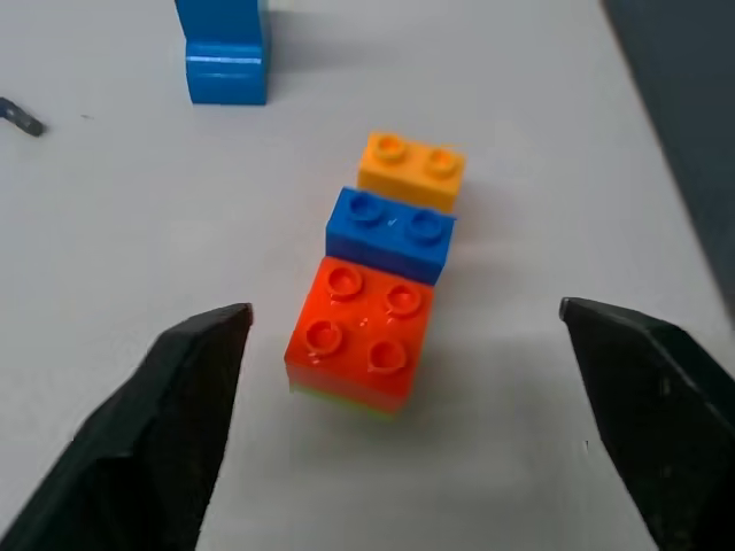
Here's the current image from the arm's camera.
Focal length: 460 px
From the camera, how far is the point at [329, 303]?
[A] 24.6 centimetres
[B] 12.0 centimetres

[B] 12.0 centimetres

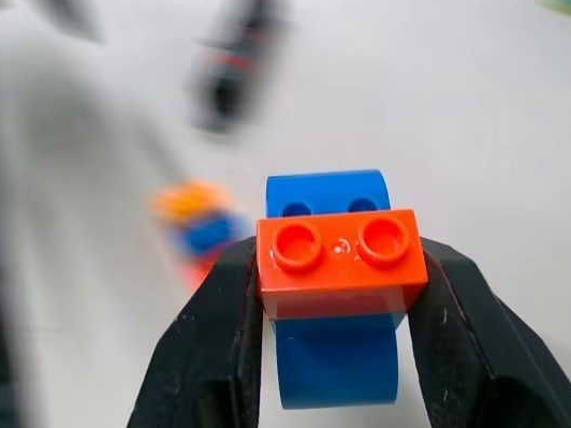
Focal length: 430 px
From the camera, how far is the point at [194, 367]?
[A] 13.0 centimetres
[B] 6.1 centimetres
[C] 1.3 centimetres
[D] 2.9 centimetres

[B] 6.1 centimetres

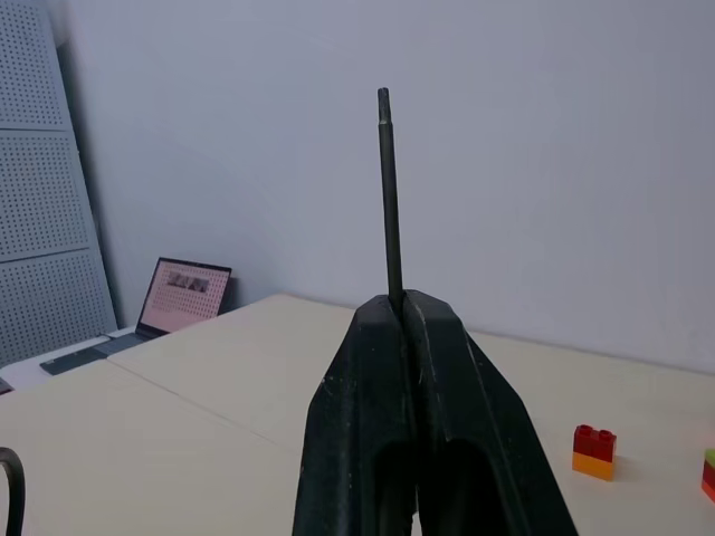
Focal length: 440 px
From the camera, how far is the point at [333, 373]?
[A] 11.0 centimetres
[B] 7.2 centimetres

[B] 7.2 centimetres

